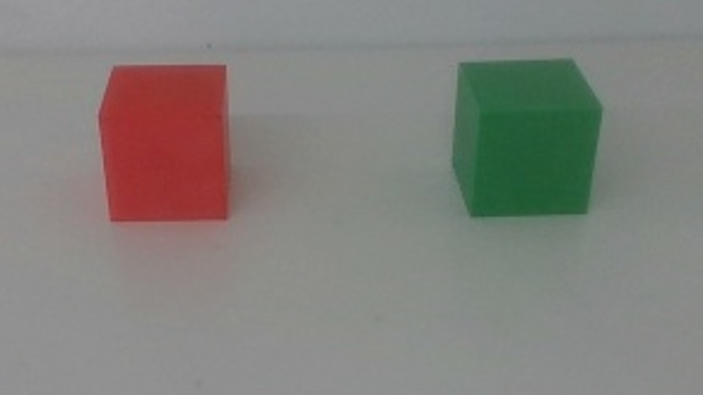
Q1. How far is the spot at x=554, y=75 from where the picture was taken (metres)?
A1. Close to 0.482 m.

Q2. Can you tell how far the spot at x=694, y=109 is from the camera (metres)?
A2. About 0.569 m from the camera.

Q3. distance from camera to the spot at x=696, y=107 (metres)?
A3. Somewhere near 0.572 m.

Q4. What depth does the camera see the spot at x=355, y=386 at (metres)?
A4. The camera is 0.374 m from the spot at x=355, y=386.

Q5. Guess how far the spot at x=167, y=143 is from the lens. (in metres)
A5. Roughly 0.438 m.

Q6. Could you work out the distance between the spot at x=554, y=75 and the spot at x=138, y=34 (metres)?
A6. They're about 0.263 m apart.

